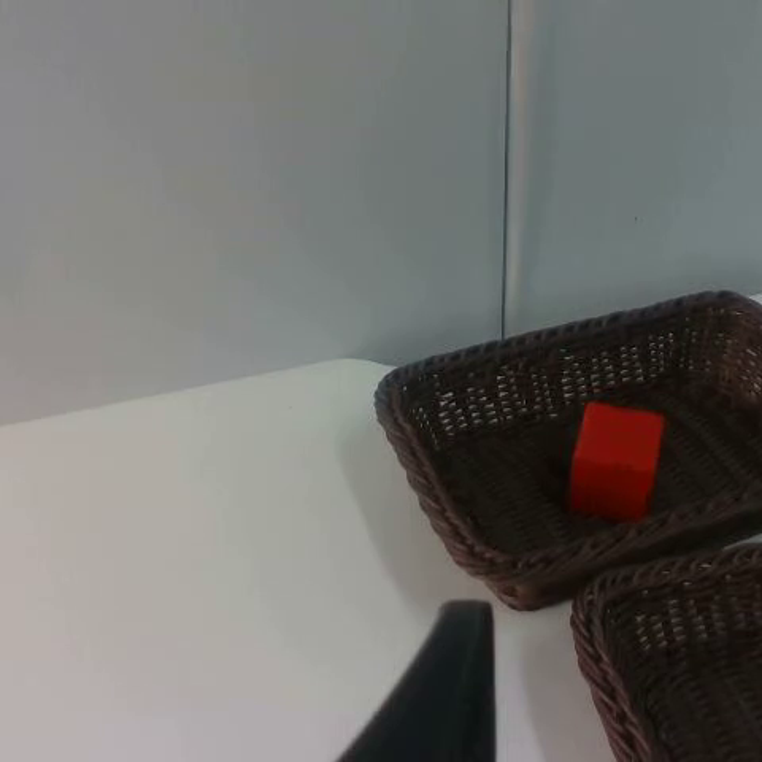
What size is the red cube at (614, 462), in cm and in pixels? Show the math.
Real size ≈ 6.7 cm
Endpoints: (605, 518), (624, 409)
Size in the image = √((624 - 605)² + (518 - 409)²) = 111 px
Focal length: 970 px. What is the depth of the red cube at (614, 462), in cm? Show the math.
Distance = focal length · real size / size in the image = 970 · 6.7 / 111 = 58.5 cm
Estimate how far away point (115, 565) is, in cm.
57.7
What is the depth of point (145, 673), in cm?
52.1
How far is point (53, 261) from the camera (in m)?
0.604
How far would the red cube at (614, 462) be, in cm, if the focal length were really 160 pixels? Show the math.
Distance = focal length · real size / size in the image = 160 · 6.7 / 111 = 9.7 cm
